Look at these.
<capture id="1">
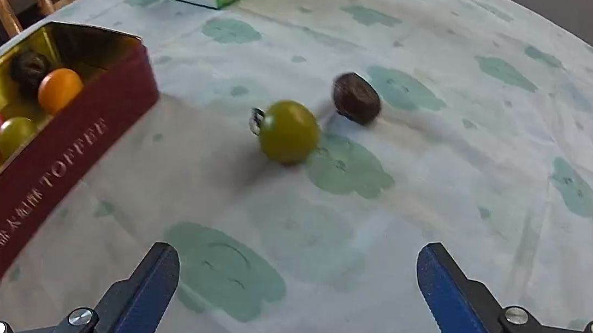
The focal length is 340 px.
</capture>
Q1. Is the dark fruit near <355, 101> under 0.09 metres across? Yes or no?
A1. Yes

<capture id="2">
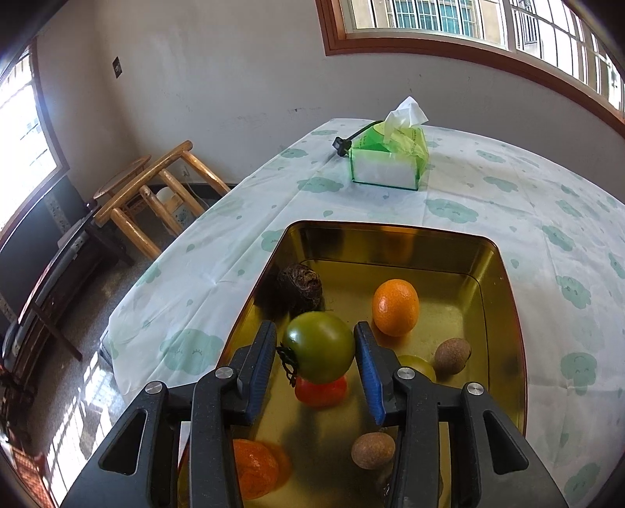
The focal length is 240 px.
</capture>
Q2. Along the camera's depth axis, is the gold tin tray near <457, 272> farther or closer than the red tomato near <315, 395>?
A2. Farther

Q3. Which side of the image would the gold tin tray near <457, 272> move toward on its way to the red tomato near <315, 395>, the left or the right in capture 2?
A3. Left

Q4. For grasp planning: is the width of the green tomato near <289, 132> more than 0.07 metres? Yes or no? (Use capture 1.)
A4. No

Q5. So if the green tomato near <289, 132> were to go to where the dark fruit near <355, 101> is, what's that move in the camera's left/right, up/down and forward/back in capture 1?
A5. 0.042 metres to the right, then 0.023 metres up, then 0.028 metres forward

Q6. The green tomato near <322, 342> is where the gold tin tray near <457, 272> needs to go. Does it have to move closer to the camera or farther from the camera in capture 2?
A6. Closer

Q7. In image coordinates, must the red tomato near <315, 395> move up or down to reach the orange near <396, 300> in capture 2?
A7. Up

